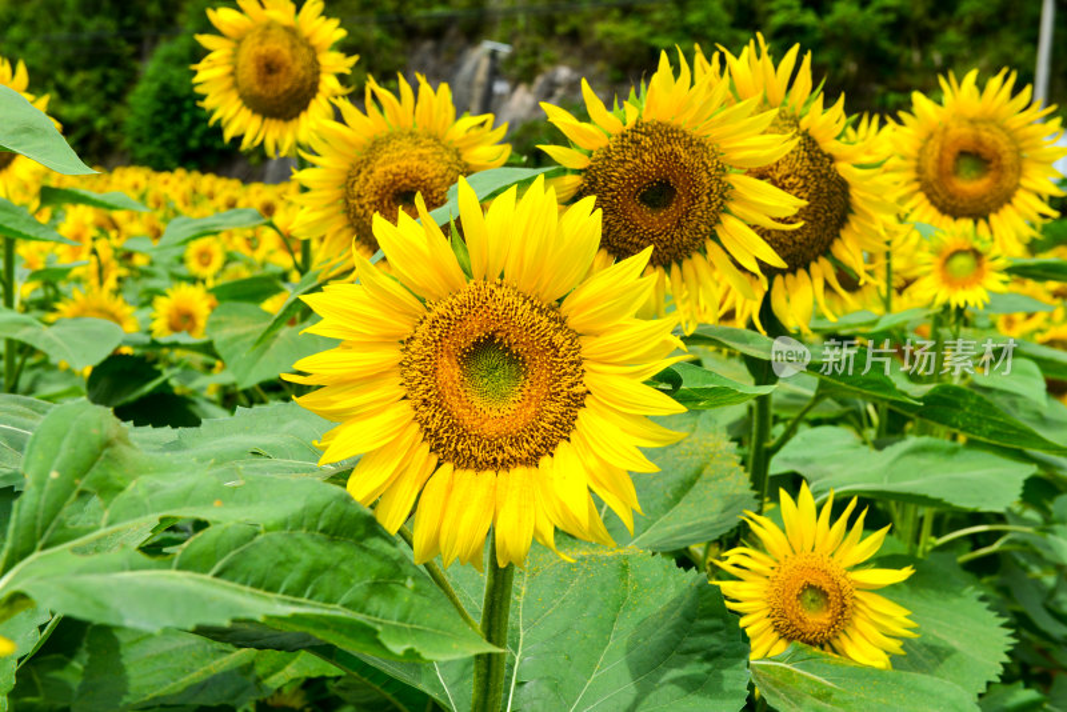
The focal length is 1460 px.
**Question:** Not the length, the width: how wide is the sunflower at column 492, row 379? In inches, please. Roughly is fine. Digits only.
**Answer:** 7

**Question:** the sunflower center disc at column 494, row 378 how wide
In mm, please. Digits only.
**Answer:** 86

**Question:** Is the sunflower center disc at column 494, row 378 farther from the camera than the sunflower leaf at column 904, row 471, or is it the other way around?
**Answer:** sunflower leaf

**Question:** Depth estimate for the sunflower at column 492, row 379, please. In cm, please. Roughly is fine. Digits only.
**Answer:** 68

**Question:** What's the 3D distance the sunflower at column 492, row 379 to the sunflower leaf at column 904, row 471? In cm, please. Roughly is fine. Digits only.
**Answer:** 48

